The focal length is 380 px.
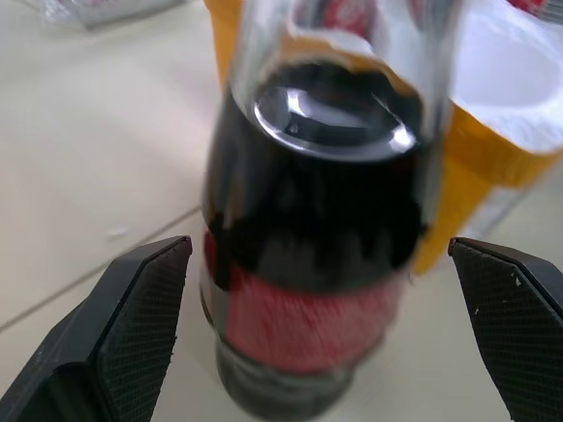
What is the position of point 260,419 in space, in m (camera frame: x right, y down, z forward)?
(-0.008, 0.078, 0.140)

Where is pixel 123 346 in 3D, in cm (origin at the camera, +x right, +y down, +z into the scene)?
(-2.7, 2.3, 6.4)

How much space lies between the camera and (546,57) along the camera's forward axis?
0.142 meters

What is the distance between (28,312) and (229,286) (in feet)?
0.415

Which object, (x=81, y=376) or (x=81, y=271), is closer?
(x=81, y=376)

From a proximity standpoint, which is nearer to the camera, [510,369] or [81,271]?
[510,369]

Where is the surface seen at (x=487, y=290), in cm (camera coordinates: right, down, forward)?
(4.6, 1.8, 8.3)

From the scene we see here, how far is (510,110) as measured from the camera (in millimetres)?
117

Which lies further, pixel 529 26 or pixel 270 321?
pixel 529 26

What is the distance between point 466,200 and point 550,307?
0.236 ft

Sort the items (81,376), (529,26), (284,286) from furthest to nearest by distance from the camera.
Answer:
(529,26), (284,286), (81,376)

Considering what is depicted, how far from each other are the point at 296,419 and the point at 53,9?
0.375 meters

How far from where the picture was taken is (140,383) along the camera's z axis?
69mm

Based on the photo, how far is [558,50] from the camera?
144mm

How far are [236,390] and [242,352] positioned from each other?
4.4 cm

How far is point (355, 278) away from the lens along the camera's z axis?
0.081m

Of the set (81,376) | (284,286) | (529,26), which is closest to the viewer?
(81,376)

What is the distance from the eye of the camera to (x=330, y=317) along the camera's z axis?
0.090 meters

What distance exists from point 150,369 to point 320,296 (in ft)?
0.119

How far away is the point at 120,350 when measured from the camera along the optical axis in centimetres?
6.3

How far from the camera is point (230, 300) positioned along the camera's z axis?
0.094m

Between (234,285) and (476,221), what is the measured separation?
102 millimetres

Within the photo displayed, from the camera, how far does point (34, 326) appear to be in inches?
6.42
